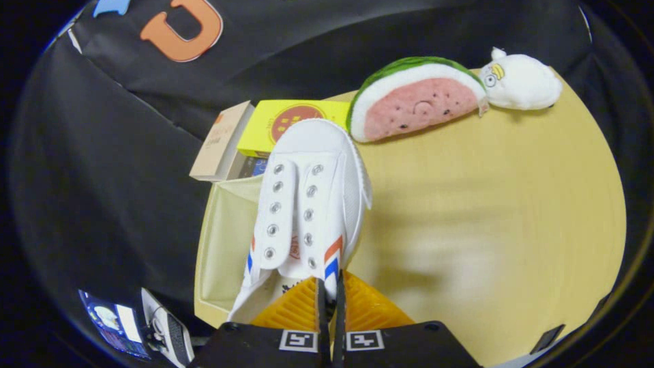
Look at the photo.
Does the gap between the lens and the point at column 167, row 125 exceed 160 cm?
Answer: no
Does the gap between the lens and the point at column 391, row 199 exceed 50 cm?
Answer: no
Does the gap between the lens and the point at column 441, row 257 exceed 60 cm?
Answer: no
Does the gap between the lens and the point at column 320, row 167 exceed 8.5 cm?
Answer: yes
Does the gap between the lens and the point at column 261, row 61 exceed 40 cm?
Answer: yes
